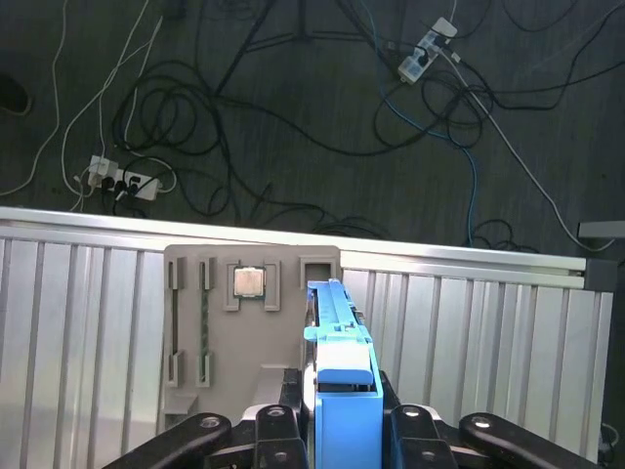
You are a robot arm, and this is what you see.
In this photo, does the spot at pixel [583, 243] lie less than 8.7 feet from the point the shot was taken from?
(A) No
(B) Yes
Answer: (B) Yes
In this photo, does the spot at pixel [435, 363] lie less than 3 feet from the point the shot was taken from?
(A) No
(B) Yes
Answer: (B) Yes
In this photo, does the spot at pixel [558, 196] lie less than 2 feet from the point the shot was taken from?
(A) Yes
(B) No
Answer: (B) No
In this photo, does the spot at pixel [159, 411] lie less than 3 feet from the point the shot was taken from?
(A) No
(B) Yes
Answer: (B) Yes
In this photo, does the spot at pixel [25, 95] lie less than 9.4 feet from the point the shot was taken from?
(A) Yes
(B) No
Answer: (A) Yes
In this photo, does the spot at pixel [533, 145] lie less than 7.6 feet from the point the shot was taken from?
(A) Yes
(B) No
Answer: (A) Yes
